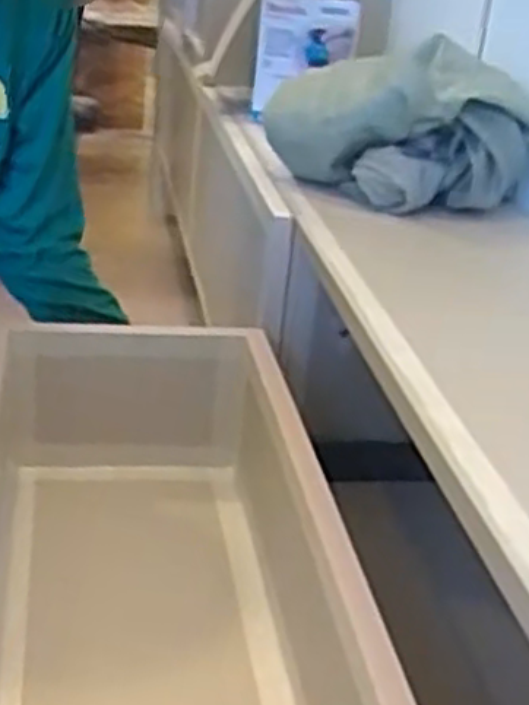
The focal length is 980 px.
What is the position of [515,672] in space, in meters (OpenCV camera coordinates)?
(0.221, 0.282, 0.851)

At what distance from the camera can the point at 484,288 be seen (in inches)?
40.23

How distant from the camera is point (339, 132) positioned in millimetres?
1042

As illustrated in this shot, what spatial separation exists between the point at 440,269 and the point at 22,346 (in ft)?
1.44

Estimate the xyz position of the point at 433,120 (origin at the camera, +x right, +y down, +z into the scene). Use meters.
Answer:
(0.171, -0.234, 1.004)

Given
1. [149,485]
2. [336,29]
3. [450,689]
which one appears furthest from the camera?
[336,29]

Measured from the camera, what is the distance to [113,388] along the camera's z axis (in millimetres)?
962

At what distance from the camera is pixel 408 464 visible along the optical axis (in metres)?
1.08

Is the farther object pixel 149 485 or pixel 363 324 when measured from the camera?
pixel 149 485

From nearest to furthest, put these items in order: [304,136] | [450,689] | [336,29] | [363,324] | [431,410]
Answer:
[431,410]
[363,324]
[450,689]
[304,136]
[336,29]

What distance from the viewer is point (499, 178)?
105.4 cm

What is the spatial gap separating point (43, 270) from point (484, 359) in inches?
19.33

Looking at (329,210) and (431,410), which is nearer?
(431,410)

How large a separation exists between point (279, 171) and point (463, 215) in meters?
0.22

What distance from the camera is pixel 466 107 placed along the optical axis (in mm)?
986

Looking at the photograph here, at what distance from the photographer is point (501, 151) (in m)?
1.04

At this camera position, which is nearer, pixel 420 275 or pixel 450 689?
pixel 450 689

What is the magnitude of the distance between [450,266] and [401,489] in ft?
0.81

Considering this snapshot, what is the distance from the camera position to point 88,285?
3.634ft

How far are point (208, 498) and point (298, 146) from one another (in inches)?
16.06

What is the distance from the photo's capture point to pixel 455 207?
108.5cm

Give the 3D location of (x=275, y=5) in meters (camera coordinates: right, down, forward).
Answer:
(0.015, -0.473, 1.361)

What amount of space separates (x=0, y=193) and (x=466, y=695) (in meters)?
0.71
